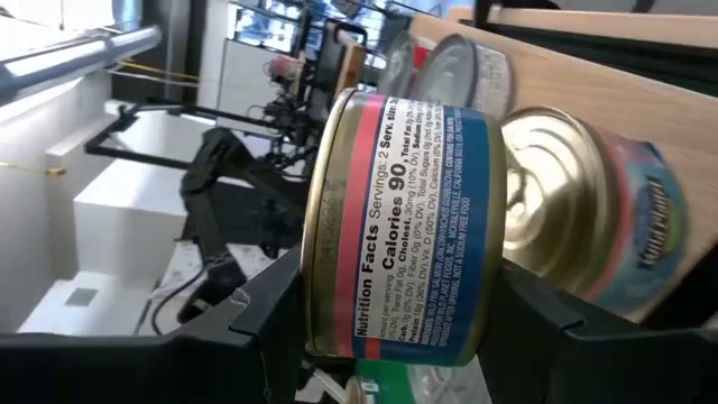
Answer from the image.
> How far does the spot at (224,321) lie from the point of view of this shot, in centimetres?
6.2 cm
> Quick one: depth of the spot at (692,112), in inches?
5.1 in
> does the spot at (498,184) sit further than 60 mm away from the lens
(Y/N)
Y
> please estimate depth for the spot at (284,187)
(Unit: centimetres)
65.3 cm
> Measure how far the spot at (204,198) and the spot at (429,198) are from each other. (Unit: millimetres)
587 mm
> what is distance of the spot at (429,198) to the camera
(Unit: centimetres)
8.4 cm
